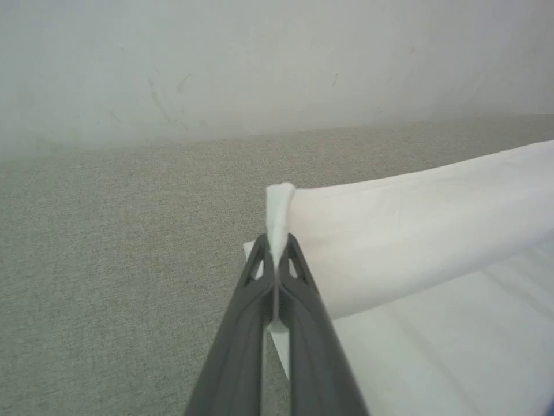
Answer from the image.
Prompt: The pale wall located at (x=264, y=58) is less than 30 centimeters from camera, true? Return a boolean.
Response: false

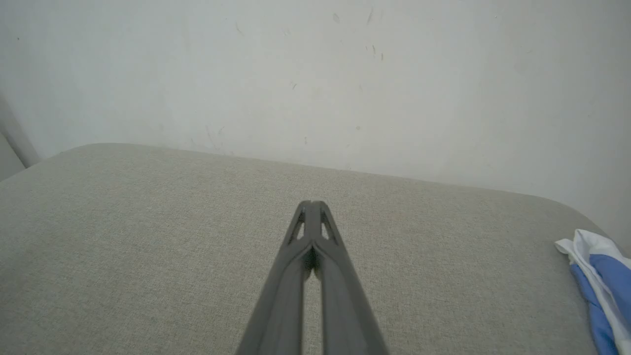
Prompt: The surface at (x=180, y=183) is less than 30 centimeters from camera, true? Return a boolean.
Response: false

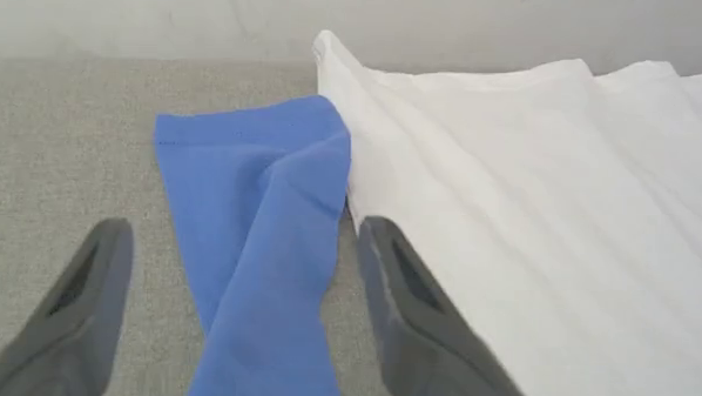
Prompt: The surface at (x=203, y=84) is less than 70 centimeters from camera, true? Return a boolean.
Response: true

